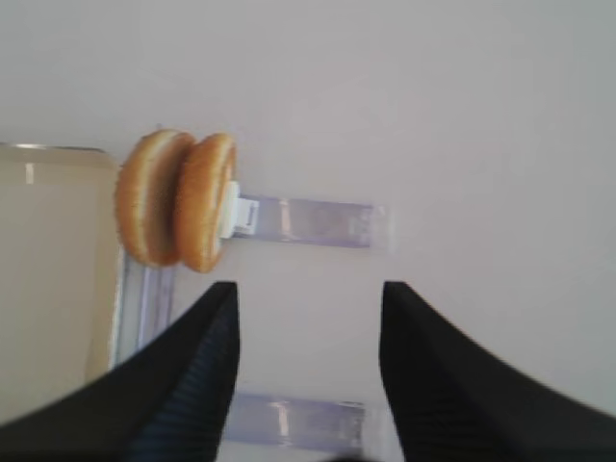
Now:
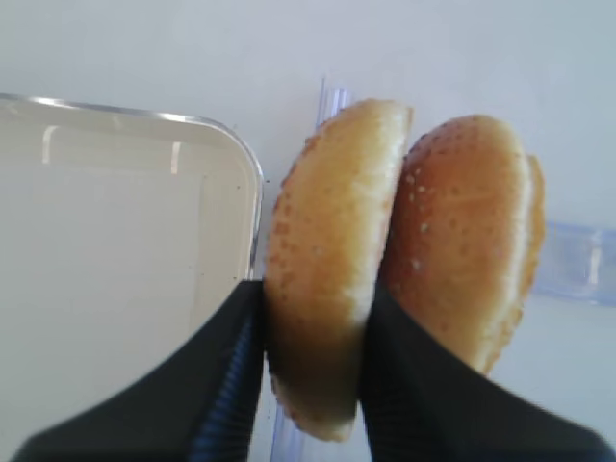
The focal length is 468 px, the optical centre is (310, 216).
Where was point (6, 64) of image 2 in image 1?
out of view
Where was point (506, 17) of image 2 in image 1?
[267, 88]
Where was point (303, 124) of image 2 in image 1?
hidden
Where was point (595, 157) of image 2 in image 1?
[321, 161]
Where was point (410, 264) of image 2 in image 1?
[177, 199]
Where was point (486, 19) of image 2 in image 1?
[257, 90]
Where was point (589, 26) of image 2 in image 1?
[311, 91]
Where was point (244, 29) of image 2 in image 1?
[126, 100]
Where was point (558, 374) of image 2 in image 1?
[315, 290]
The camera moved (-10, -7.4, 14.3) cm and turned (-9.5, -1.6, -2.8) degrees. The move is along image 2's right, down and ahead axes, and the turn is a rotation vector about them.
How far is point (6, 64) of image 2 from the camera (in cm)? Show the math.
Same point in image 1: out of view, so can't triangulate
Depth ≈ 22.6 cm
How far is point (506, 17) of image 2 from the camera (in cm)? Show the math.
Same point in image 1: (267, 88)
Lens distortion: small
Corrected for the turn = (267, 88) rotated by (9.5, 1.6, 2.8) degrees = (287, -2)
Parallax in x = 287 − 506 = -219 px
Pixels from centre = 287 − 310 = -23 px
Depth = (focal length × move right − pixels from centre × move ahead) ÷ parallax = (468 × (-10) − (-23) × 14.3) ÷ (-219) = (-4680 − (-328.9)) ÷ (-219) = -4351.1 ÷ (-219) = 19.9 cm
